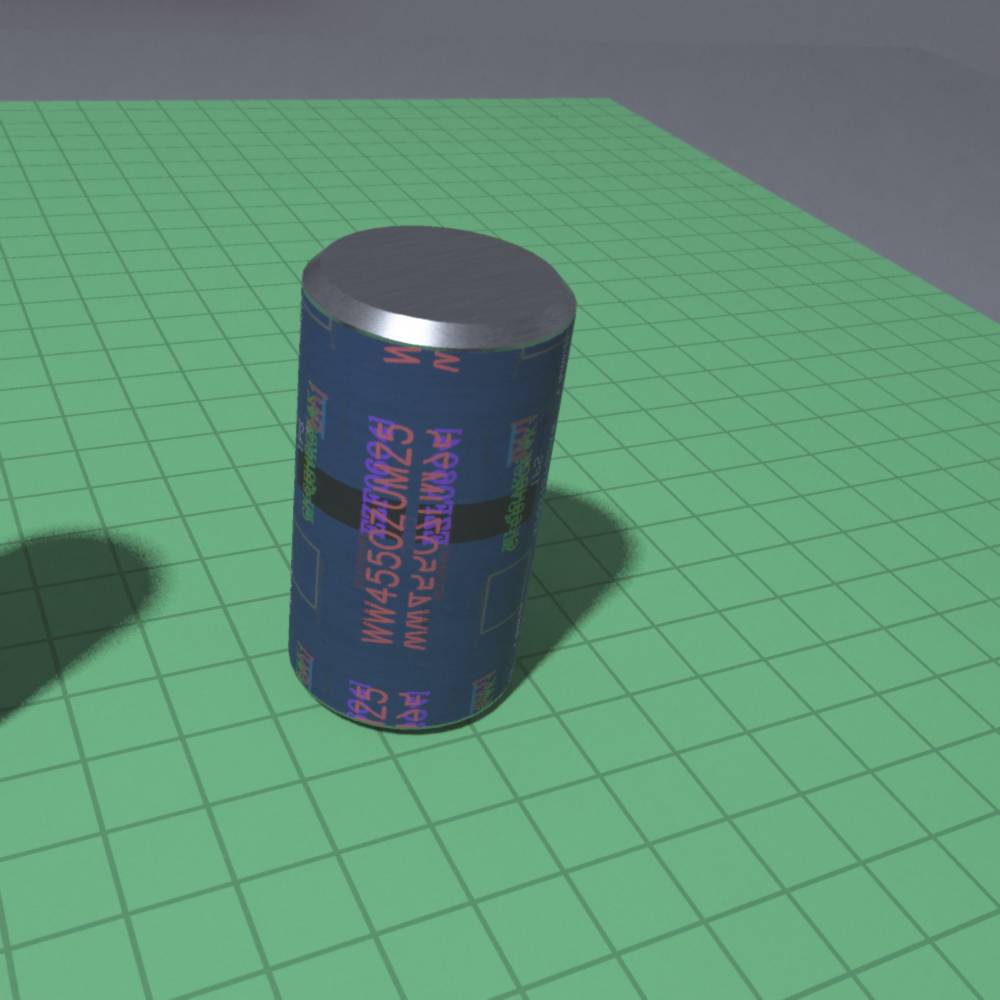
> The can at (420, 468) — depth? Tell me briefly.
I'd say 27.6 centimeters.
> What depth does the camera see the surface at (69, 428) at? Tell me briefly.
43.3 centimeters, roughly.
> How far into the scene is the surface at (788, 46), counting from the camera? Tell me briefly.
The camera is 524.1 centimeters from the surface at (788, 46).
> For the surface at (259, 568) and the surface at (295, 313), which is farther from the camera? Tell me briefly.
That's the surface at (295, 313).
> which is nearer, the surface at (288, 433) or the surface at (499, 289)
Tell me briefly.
The surface at (499, 289) sits closer.
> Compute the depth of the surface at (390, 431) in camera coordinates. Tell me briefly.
Around 27.2 centimeters.
